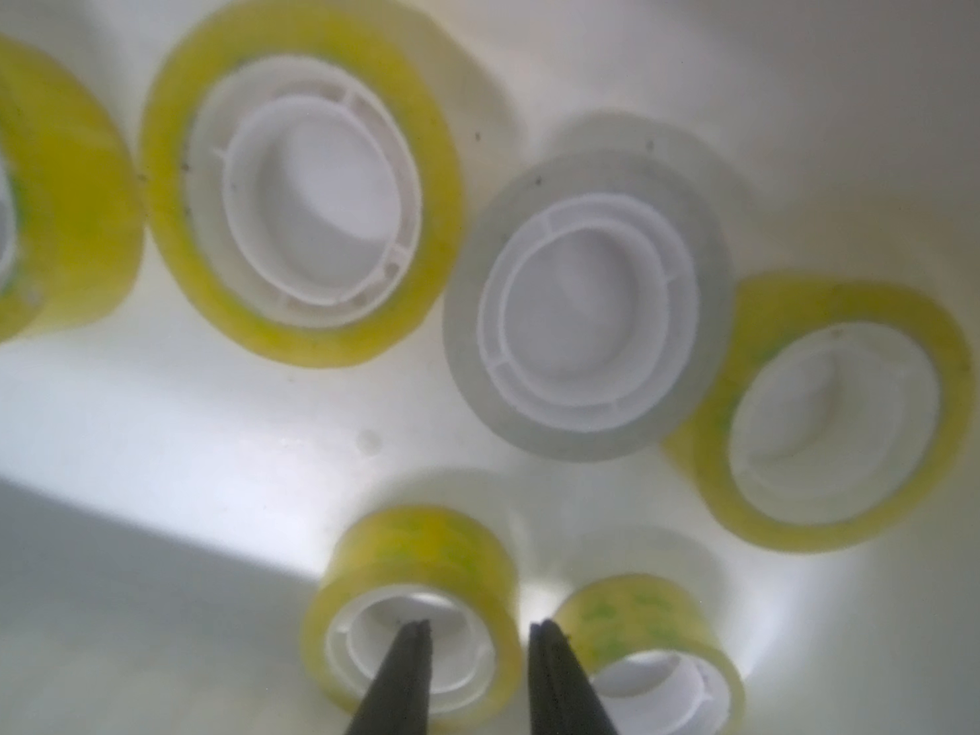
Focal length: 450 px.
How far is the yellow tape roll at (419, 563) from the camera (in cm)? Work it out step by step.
True size ≈ 4.2 cm
Opposite edges: (318, 591), (518, 636)
Size in pixels = sqrt((518 - 318)^2 + (636 - 591)^2) = 205 px
Distance from the camera = focal length * true size / size in pixels = 450 * 4.2 / 205 = 9.2 cm
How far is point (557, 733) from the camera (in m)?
0.067
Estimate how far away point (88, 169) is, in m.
0.072
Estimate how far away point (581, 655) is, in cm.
9.8
